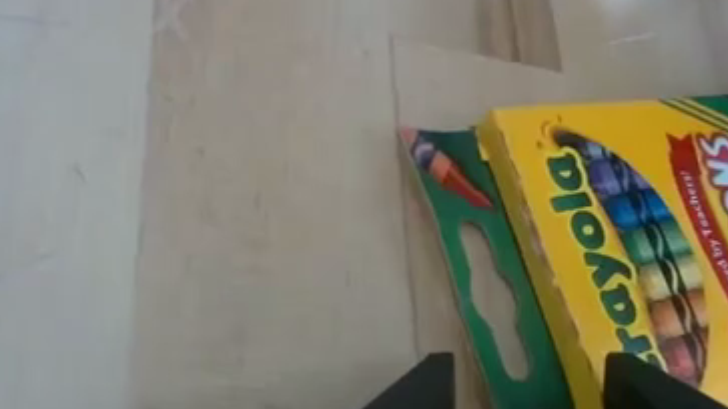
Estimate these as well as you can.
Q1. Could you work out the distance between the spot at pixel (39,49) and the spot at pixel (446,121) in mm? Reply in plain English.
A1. The distance is about 69 millimetres.

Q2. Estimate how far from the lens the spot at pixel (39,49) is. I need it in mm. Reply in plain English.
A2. Roughly 112 millimetres.

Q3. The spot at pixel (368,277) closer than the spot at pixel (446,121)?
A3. yes

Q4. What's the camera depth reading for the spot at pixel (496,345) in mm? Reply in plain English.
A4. Around 112 millimetres.

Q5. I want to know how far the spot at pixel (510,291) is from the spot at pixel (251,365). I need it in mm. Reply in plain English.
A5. Looks like 48 millimetres.

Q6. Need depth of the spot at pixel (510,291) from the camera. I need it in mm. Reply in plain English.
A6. 117 millimetres from the camera.

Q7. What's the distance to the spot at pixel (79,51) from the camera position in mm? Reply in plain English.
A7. It's about 114 millimetres away.

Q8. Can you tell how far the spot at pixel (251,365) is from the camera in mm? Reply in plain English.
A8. Looks like 100 millimetres.

